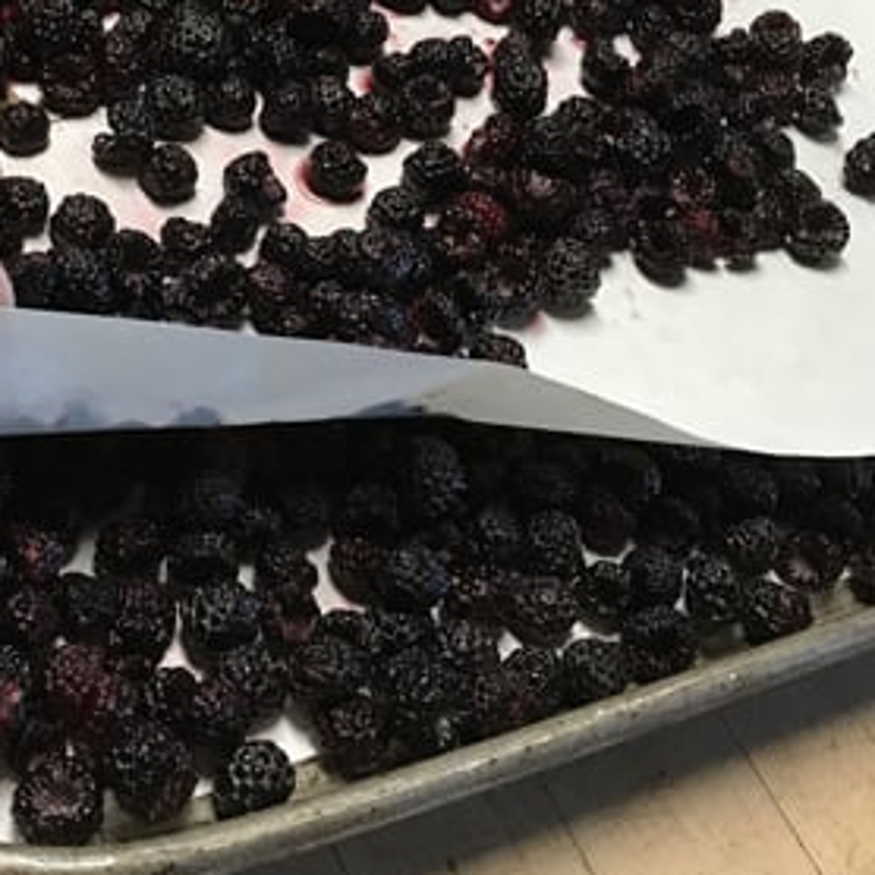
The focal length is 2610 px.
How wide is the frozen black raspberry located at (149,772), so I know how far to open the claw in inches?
0.6 inches

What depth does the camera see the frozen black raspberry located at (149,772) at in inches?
13.8 inches

